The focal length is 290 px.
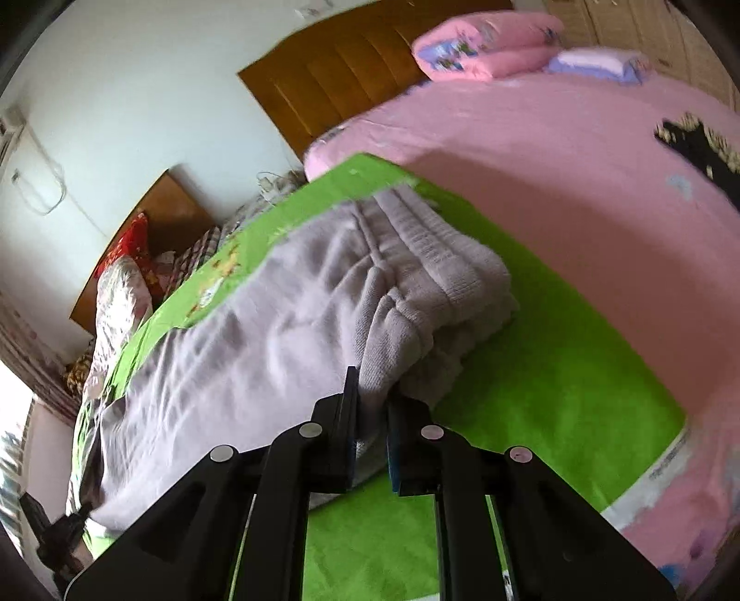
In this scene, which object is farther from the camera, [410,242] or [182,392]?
[182,392]

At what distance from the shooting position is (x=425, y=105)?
0.83 meters

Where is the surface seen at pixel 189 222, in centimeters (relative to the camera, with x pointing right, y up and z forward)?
(-106.8, 50.1, 137.9)

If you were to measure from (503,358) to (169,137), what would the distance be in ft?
5.81

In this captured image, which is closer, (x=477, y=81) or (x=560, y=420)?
(x=560, y=420)

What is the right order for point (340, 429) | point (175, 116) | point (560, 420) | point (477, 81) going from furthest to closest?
point (175, 116), point (477, 81), point (560, 420), point (340, 429)

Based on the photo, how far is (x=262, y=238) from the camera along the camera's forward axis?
433 mm

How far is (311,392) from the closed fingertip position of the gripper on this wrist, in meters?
0.06

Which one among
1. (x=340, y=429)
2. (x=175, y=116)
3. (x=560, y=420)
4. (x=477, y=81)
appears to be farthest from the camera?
(x=175, y=116)

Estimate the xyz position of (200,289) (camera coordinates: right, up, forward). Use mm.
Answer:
(-307, 32, 446)

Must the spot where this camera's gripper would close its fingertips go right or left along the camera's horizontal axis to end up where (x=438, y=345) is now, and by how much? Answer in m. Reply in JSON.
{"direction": "right", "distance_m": 0.032}

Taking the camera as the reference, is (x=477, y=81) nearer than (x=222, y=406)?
No

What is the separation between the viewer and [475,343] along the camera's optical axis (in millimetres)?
156

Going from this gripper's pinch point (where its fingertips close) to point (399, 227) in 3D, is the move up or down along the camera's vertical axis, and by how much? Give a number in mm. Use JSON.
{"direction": "up", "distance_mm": 95}

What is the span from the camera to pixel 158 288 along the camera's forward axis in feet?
3.87

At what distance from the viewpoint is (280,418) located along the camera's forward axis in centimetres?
17.1

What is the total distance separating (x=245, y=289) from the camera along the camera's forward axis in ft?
0.90

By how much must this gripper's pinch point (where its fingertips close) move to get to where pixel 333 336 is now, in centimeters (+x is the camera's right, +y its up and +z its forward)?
(-2.5, 1.8, 5.1)

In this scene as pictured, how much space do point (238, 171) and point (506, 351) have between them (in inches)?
65.19

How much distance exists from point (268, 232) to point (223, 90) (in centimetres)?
132.1

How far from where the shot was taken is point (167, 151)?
110.5cm

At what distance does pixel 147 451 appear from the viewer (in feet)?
0.76

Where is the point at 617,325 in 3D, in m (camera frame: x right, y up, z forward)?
(0.242, -0.017, 0.204)

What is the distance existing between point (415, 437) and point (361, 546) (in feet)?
0.34

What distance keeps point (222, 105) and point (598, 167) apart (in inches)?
63.88

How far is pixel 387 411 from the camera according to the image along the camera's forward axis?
0.309 ft

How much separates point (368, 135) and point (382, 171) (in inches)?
24.56
